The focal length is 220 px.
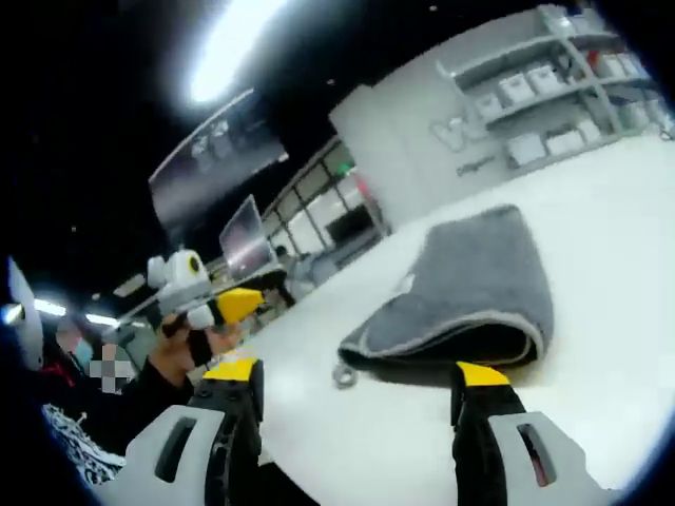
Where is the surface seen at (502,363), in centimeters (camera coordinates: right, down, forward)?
(9.9, 6.6, 11.3)

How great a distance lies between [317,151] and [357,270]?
376.7 centimetres

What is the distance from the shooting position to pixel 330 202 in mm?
4348

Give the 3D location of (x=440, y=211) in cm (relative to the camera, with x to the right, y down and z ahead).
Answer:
(44.6, -26.6, 106.7)

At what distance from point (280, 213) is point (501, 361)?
221.07 inches

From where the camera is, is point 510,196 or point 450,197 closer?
point 510,196

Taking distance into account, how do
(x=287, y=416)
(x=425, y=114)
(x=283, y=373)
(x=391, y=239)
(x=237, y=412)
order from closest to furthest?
(x=237, y=412)
(x=287, y=416)
(x=283, y=373)
(x=391, y=239)
(x=425, y=114)

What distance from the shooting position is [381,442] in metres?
0.106

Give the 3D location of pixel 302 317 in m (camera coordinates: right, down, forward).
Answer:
(-0.116, 0.125, 0.495)

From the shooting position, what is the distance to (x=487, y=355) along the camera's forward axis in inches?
4.65

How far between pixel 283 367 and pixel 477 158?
2780 millimetres

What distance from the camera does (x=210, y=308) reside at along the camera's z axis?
182 mm

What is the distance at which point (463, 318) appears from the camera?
119 mm

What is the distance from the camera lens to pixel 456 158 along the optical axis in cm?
228.4

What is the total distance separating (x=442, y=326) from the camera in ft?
0.428

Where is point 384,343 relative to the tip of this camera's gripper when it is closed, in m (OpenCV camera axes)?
(0.014, 0.010, 0.047)

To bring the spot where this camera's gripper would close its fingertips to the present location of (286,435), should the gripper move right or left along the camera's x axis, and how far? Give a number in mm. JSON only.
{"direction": "left", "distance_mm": 68}

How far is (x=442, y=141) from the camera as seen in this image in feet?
7.479

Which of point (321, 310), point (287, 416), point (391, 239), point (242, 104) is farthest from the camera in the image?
point (391, 239)

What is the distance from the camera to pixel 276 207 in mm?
5212

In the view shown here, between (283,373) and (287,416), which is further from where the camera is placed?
(283,373)

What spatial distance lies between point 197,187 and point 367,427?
872mm

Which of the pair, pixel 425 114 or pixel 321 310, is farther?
pixel 425 114

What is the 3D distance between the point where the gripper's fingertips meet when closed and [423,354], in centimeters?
4.9

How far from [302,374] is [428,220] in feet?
2.859

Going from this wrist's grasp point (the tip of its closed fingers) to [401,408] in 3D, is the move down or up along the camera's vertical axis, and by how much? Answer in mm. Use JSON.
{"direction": "down", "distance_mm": 44}

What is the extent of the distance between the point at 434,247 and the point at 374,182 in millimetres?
2813
